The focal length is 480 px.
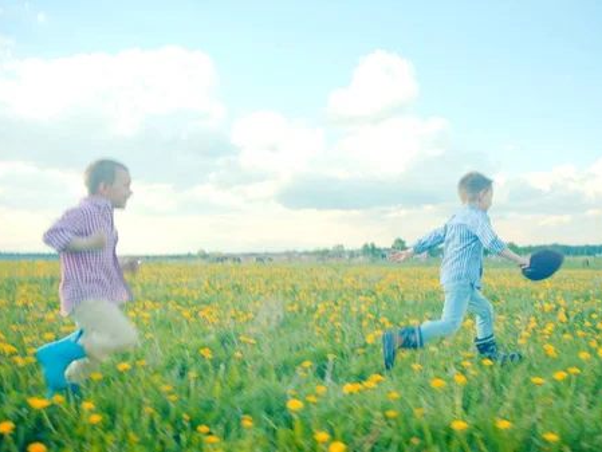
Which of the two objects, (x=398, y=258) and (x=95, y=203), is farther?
(x=398, y=258)

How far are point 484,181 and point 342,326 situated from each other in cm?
209

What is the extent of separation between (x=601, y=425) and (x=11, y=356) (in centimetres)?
437

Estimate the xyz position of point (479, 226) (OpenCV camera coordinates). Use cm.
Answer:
(153, 0, 406)

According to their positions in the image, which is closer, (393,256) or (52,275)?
(393,256)

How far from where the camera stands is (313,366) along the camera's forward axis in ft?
12.5

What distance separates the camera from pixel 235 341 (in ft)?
14.9

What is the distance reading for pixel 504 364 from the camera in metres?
3.73

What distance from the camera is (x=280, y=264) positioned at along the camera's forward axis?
24.6m

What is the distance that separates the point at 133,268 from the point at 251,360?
115 centimetres

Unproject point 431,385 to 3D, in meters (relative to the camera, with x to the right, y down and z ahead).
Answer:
(0.85, 1.04, 3.09)

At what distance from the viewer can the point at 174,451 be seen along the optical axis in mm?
2494

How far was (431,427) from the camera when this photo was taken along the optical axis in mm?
2462

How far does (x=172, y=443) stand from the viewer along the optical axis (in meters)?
2.53

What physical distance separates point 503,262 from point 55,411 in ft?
123

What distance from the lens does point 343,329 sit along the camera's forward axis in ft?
16.3

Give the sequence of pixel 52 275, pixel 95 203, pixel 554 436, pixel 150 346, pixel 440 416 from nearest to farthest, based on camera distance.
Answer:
pixel 554 436, pixel 440 416, pixel 95 203, pixel 150 346, pixel 52 275

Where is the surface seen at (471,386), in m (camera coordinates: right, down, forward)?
(1.12, 1.05, 3.10)

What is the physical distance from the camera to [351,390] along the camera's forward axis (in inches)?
110

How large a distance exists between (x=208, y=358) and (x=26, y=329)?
2.55 meters

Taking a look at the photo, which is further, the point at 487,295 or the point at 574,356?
the point at 487,295

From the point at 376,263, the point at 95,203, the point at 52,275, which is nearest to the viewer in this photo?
the point at 95,203

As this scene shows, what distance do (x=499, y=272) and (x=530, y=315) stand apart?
40.3 ft
